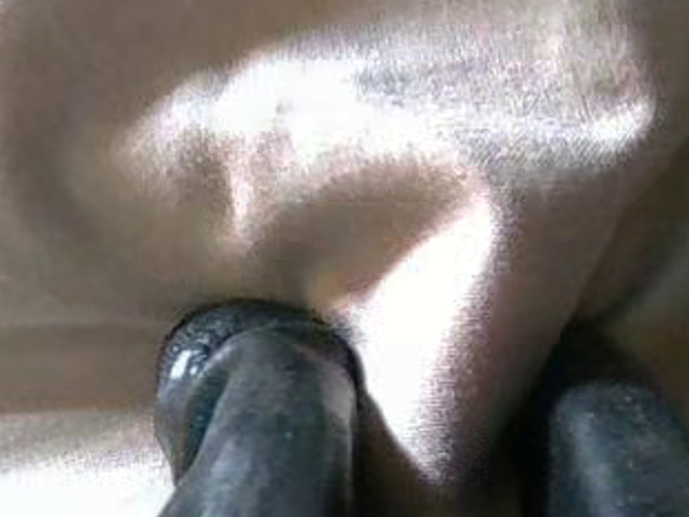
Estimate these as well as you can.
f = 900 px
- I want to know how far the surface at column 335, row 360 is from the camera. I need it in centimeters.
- 8.2 cm
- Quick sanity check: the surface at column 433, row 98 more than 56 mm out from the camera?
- yes
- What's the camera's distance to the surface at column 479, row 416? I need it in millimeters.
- 76 mm
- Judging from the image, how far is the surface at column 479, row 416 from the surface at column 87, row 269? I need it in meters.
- 0.044 m
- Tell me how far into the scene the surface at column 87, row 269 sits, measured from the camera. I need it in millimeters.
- 94 mm
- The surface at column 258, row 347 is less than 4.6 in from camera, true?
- yes
